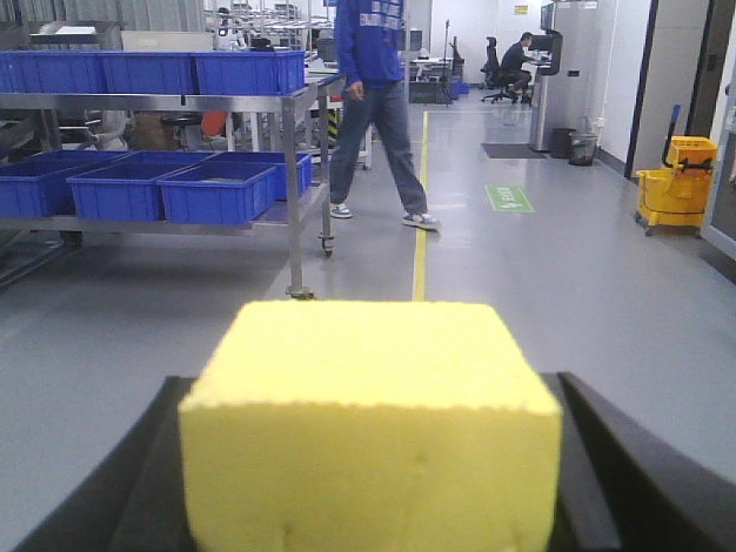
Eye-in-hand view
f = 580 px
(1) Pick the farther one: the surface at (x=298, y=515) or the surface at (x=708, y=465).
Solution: surface at (x=708, y=465)
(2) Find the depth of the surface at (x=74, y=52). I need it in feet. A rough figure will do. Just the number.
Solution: 7
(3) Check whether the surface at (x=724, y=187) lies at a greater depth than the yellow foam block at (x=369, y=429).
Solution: Yes
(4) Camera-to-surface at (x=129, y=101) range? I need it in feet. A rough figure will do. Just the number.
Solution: 7
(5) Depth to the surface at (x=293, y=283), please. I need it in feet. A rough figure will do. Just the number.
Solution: 8
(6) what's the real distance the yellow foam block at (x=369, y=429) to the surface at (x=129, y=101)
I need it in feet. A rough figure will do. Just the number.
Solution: 8
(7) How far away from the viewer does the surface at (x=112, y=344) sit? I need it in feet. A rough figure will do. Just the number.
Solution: 7
